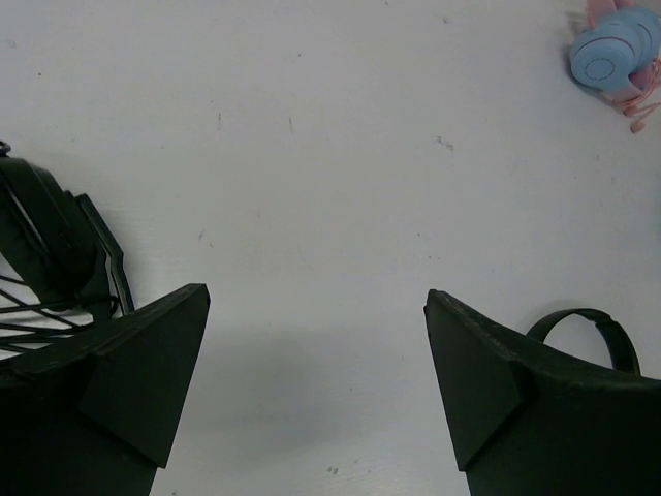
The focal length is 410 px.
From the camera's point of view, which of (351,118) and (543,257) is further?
(543,257)

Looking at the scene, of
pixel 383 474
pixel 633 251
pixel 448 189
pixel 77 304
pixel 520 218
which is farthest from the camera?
pixel 633 251

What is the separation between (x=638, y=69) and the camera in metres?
0.54

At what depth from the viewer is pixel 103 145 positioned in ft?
1.00

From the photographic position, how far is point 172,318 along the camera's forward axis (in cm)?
12.0

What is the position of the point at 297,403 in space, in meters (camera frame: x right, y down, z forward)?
(-0.026, 0.120, 0.321)

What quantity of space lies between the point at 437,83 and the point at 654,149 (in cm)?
40.3

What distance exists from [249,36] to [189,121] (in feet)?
0.36

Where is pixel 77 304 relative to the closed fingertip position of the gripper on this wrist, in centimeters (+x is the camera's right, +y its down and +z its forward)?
(-14.7, 1.5, 9.4)

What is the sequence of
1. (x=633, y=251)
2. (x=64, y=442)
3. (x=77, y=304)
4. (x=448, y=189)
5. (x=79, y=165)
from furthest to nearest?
(x=633, y=251) → (x=448, y=189) → (x=79, y=165) → (x=77, y=304) → (x=64, y=442)

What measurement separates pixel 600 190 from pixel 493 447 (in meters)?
0.57

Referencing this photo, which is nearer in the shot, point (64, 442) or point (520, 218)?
point (64, 442)

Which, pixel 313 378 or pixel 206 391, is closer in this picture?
pixel 206 391

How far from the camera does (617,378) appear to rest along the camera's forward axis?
0.208 feet

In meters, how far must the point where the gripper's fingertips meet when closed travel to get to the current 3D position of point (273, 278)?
0.19

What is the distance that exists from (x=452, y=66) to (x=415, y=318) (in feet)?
1.00

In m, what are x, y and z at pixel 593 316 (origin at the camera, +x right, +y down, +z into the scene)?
(0.301, 0.074, 0.460)

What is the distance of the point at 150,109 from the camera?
1.070 feet

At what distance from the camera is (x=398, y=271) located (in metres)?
0.38

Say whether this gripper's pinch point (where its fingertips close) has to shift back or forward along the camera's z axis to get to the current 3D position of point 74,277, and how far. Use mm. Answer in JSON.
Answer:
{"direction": "forward", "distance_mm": 85}

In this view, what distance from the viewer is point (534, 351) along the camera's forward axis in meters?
0.09

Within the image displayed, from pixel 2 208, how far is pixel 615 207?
647 millimetres

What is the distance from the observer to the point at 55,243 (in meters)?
0.22

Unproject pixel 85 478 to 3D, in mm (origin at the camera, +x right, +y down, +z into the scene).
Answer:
(-49, 46, 80)

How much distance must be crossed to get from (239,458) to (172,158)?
23.6 centimetres

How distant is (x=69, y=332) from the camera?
25.5cm

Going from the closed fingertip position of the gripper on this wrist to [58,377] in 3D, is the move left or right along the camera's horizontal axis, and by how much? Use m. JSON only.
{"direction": "left", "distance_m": 0.042}
